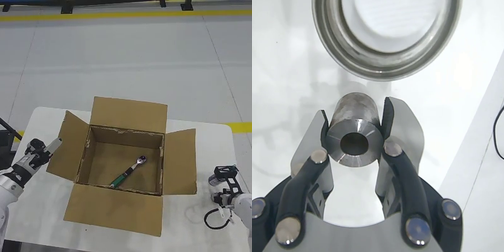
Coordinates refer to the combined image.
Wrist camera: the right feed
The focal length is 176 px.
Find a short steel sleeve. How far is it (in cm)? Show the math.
Position in the image: (354, 137)
Opposite edges: (330, 123), (382, 136)
Span in pixels = √((382 − 330)² + (136 − 123)²) = 54 px
True span ≈ 3.0 cm
Distance from the camera = focal length × true span / span in pixels = 176 × 3.0 / 54 = 9.8 cm
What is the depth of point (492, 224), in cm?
100.4
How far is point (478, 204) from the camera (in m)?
0.936
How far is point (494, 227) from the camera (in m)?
1.016
